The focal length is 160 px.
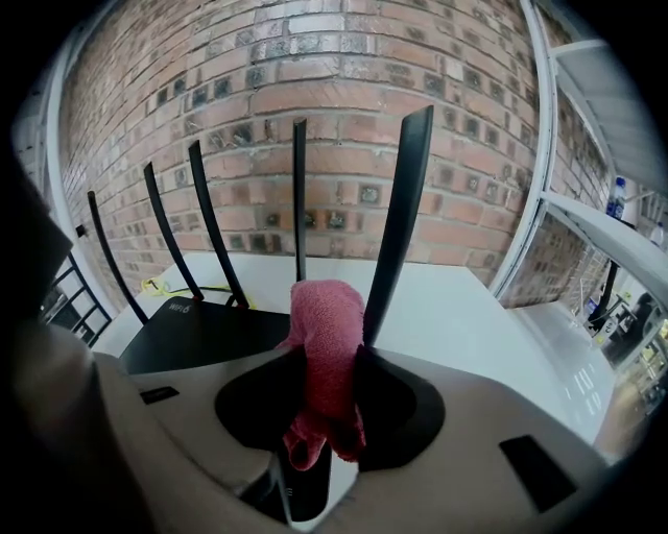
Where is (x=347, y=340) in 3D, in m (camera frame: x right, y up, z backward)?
(0.008, -0.042, -0.085)

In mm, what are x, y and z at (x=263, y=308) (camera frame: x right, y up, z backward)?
(-115, -67, -241)

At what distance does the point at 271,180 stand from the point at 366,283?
0.284 m

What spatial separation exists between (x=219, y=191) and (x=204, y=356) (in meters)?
0.347

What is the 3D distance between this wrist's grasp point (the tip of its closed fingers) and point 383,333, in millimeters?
133

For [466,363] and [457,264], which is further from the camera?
[457,264]

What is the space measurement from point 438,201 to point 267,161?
368mm

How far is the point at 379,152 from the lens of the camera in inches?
9.94

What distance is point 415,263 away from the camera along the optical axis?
1.224ft

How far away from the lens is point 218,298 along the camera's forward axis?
241 millimetres

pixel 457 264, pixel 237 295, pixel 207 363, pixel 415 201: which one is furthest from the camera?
pixel 457 264

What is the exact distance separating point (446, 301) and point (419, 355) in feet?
0.459

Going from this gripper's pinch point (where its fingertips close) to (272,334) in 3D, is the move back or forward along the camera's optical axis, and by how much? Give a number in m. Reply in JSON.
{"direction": "forward", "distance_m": 0.044}

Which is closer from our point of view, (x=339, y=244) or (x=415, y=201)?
(x=415, y=201)

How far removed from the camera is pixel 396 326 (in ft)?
0.708

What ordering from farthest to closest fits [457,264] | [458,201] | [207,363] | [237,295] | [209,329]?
1. [457,264]
2. [458,201]
3. [237,295]
4. [209,329]
5. [207,363]

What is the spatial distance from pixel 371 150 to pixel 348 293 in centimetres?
28.3

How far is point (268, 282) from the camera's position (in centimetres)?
29.5

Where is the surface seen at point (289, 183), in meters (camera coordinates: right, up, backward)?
(-0.089, 0.171, -0.291)

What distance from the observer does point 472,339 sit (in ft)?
0.613

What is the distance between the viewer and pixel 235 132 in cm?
23.1

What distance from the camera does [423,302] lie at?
0.257m

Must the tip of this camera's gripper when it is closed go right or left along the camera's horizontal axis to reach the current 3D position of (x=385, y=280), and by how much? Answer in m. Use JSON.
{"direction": "right", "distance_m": 0.033}

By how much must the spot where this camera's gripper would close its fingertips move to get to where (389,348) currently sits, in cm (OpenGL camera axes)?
(8.0, -5.4, -8.0)

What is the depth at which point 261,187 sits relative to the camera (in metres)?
0.295

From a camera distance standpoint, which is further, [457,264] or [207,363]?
[457,264]

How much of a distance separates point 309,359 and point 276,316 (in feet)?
0.326
